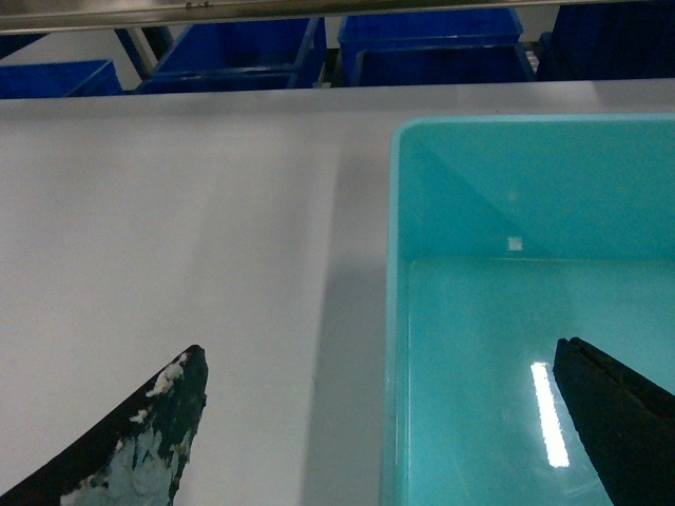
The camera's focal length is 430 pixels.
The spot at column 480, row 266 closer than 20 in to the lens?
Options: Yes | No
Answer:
Yes
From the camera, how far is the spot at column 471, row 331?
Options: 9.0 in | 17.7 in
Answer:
9.0 in
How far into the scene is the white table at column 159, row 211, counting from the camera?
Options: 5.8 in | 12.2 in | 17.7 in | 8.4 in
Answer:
12.2 in
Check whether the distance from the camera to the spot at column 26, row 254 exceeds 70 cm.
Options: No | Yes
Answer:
No
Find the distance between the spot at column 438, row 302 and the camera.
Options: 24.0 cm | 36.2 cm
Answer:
24.0 cm
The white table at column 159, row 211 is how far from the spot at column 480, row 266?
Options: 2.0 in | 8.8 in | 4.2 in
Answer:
8.8 in
